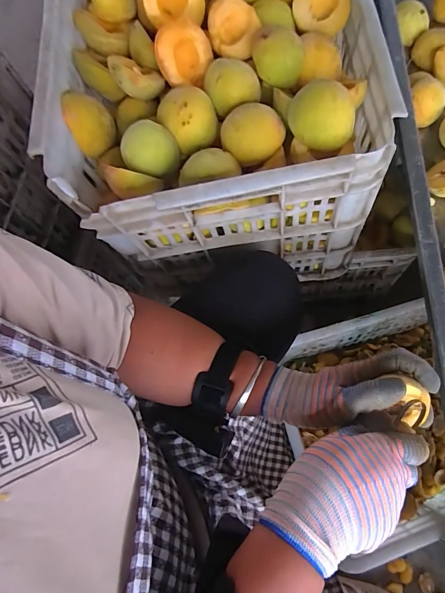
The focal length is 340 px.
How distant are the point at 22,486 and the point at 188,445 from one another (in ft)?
0.71

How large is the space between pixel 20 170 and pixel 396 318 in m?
0.60

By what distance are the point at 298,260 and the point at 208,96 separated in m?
0.24

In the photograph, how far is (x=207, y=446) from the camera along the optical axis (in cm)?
34.6

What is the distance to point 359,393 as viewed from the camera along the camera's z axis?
0.27 meters

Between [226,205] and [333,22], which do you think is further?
[333,22]

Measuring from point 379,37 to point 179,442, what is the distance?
0.48 meters

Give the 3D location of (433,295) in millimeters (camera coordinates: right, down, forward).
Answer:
(251, 3, 361)

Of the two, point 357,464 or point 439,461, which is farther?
point 439,461

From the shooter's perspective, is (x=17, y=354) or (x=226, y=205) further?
(x=226, y=205)

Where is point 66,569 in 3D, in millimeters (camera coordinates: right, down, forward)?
(-77, 144, 177)

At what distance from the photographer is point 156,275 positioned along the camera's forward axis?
1.796 ft

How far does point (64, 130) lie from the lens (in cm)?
41.9

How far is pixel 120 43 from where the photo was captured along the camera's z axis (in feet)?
1.53

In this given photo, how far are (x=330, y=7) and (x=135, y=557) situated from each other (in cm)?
57.7

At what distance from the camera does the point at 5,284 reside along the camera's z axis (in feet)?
0.79

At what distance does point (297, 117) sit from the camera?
0.37 m

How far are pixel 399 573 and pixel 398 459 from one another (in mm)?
621

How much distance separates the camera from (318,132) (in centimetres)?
35.5

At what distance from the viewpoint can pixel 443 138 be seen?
0.48 metres

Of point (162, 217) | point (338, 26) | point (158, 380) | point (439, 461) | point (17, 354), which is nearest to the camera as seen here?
point (17, 354)

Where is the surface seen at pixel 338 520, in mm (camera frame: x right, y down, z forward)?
(86, 165, 217)

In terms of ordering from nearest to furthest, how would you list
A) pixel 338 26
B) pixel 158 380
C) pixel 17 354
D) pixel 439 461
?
pixel 17 354
pixel 158 380
pixel 338 26
pixel 439 461
